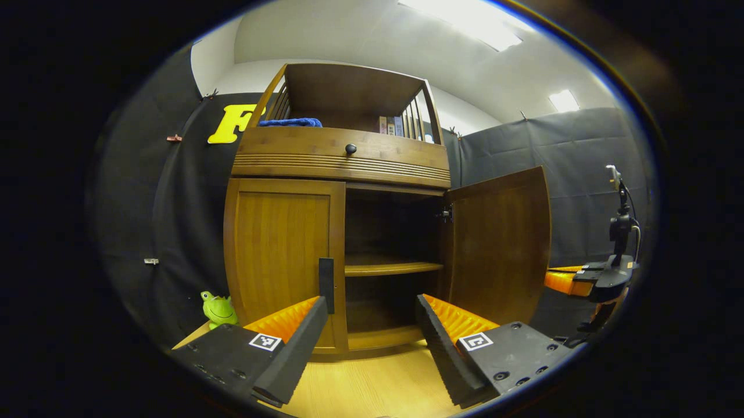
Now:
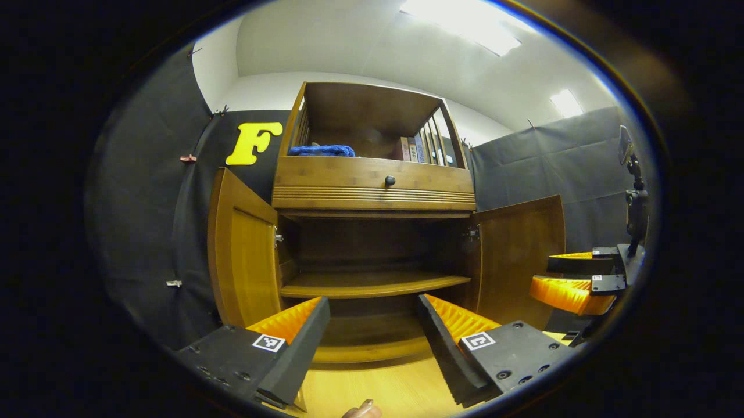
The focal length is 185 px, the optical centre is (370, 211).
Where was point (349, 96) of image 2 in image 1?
[330, 76]
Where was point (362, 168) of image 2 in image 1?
[324, 137]
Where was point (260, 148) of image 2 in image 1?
[241, 128]
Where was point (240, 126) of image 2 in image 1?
[226, 108]
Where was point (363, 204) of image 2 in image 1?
[321, 171]
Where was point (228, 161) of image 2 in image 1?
[209, 140]
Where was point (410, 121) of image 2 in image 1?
[392, 102]
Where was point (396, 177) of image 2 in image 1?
[358, 146]
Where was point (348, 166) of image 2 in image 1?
[310, 135]
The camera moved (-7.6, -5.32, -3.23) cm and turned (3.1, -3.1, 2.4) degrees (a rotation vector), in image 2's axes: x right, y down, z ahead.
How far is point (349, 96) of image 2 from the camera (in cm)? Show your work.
Match in image 1: (330, 76)
Lens distortion: too large to triangulate
Depth ≈ 65.6 cm
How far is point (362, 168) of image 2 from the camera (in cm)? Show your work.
Match in image 1: (324, 137)
Lens distortion: too large to triangulate
Depth ≈ 46.0 cm
